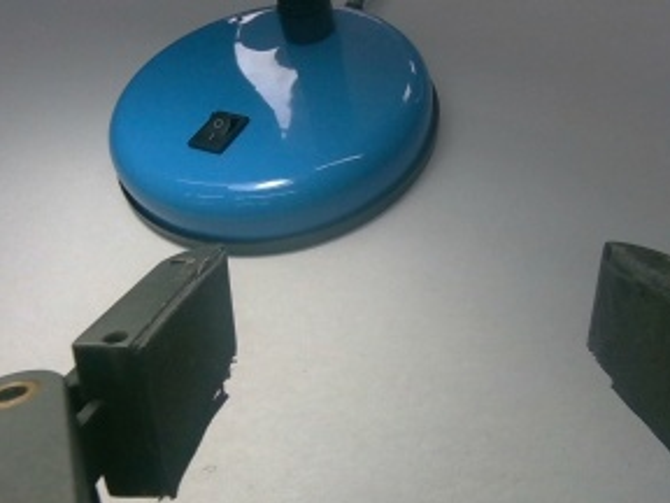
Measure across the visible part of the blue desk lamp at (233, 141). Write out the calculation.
Physical size ≈ 12.9 cm
Edge pixels: (119, 180), (428, 77)
Size in the image = sqrt((428 - 119)^2 + (180 - 77)^2) = 326 px
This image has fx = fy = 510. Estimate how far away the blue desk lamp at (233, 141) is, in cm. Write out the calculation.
Distance = focal length * physical size / size in the image = 510 * 12.9 / 326 = 20.2 cm
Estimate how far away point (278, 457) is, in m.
0.145
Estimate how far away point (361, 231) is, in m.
0.191
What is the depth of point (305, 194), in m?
0.179
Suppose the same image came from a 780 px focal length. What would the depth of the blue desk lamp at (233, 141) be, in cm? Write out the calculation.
Distance = focal length * physical size / size in the image = 780 * 12.9 / 326 = 30.9 cm
